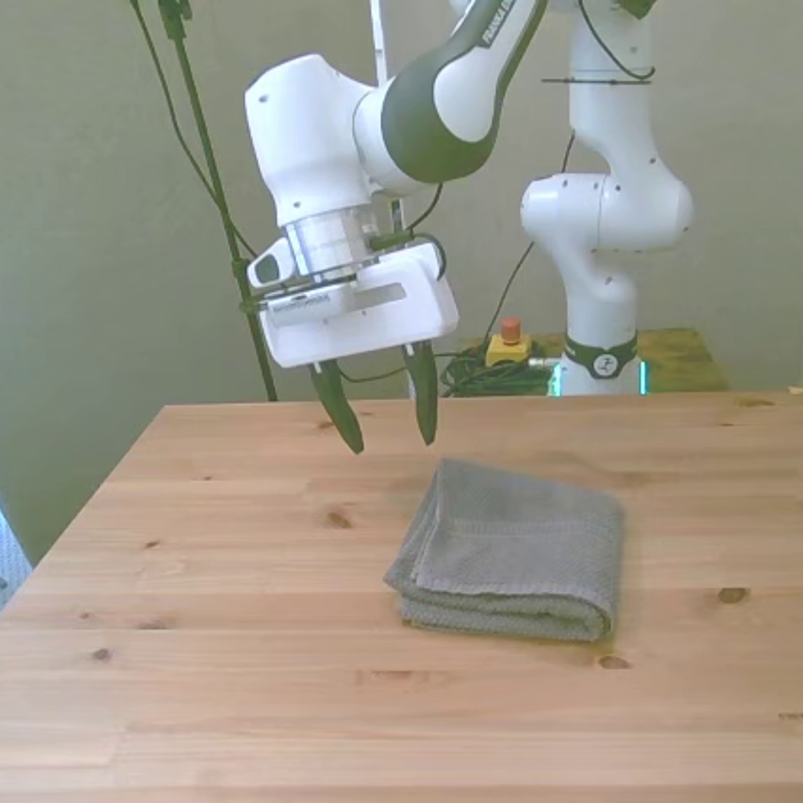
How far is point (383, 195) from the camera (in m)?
0.718
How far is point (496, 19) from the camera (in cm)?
64.5
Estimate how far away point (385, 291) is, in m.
0.662
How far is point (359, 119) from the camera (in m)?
0.656
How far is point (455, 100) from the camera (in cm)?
60.0
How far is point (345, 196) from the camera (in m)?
0.641
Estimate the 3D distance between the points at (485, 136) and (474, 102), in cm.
2.8
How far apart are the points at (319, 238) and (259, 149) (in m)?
0.088
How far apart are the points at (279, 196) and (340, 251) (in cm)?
7.0
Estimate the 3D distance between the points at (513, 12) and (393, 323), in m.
0.296
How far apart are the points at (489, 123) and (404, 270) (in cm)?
14.2
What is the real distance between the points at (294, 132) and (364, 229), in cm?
9.4
